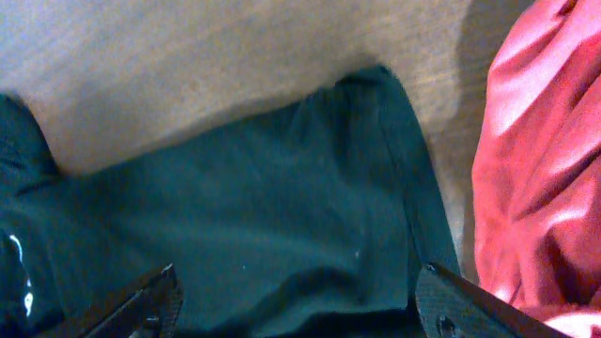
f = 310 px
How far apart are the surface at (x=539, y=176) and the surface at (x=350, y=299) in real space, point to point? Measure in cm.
approx 13.0 cm
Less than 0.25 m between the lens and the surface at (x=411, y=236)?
yes
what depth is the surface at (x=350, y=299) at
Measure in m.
It's roughly 0.197 m from the lens.
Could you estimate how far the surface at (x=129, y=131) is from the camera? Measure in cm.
Looks like 26.1 cm.
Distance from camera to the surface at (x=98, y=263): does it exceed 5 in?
yes
